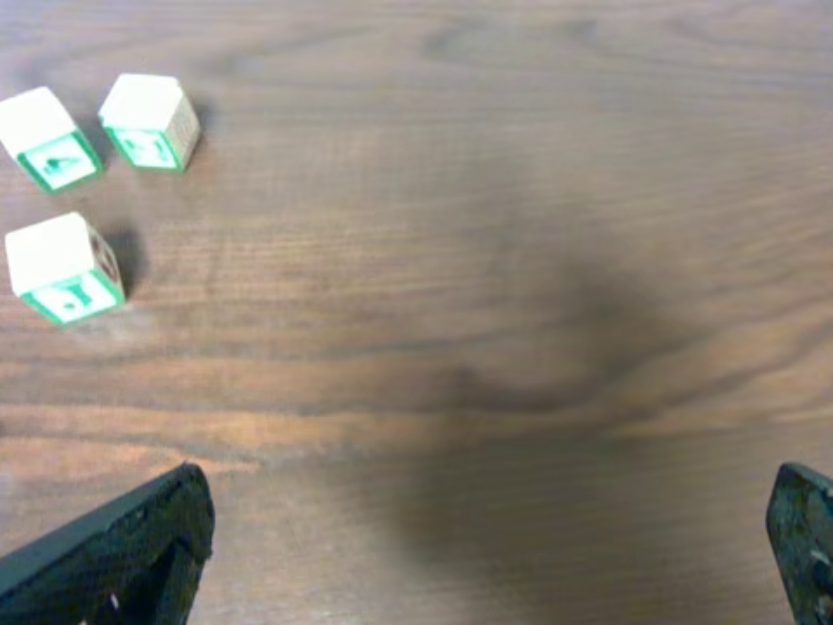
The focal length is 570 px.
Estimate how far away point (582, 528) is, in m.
0.215
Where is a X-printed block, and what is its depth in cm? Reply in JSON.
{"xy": [148, 118], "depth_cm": 28.0}
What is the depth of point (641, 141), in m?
0.324
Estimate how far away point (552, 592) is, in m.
0.203
